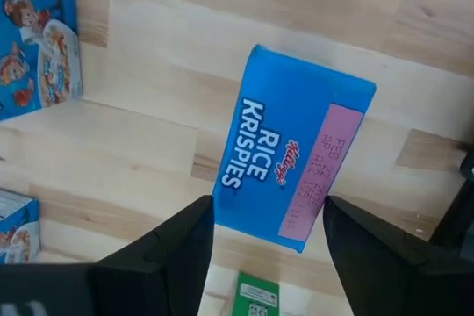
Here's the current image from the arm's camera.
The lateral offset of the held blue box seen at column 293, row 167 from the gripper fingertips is 0.7 centimetres to the right.
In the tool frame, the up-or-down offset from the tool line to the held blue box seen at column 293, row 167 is 1.7 centimetres up.
